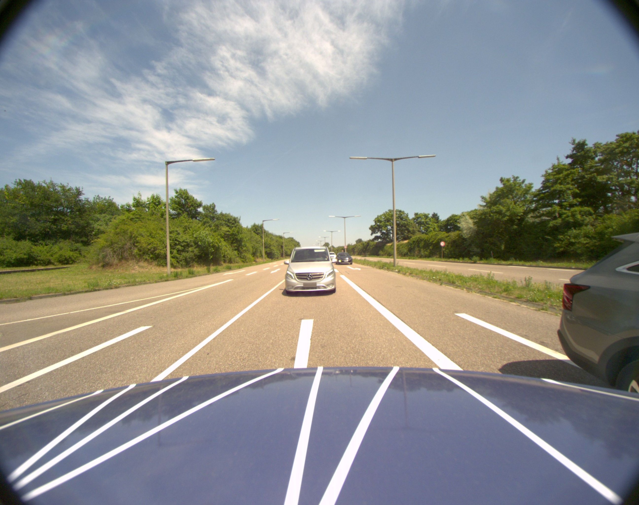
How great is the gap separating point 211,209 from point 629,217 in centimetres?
4012

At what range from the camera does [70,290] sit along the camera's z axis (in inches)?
445

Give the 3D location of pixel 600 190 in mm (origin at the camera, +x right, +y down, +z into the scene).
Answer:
(23443, -5400, 18798)

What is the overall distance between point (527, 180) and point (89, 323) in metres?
32.4

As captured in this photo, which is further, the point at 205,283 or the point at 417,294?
the point at 205,283

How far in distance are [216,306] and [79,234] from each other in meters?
48.9

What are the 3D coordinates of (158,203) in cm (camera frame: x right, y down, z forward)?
(-2069, -653, 2866)

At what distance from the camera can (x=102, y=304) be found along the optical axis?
339 inches

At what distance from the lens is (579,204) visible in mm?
20538

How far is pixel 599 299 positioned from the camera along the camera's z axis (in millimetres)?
2002

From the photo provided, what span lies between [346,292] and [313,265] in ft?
6.56

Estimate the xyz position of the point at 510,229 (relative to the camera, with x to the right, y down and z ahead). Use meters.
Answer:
(19.57, -2.62, 23.12)

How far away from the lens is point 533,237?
20561mm

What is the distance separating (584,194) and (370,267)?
18493 mm

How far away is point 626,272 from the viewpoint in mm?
1910

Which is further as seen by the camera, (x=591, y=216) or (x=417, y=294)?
(x=591, y=216)

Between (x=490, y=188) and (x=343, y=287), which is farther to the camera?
(x=490, y=188)

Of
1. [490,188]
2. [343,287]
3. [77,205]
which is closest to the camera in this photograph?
[343,287]

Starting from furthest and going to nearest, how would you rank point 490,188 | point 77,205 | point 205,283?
point 77,205 > point 490,188 > point 205,283

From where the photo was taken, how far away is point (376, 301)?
24.8 feet

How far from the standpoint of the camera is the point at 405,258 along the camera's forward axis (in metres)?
39.2

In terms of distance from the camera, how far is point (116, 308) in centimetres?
780

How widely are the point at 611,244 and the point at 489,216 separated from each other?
395 inches
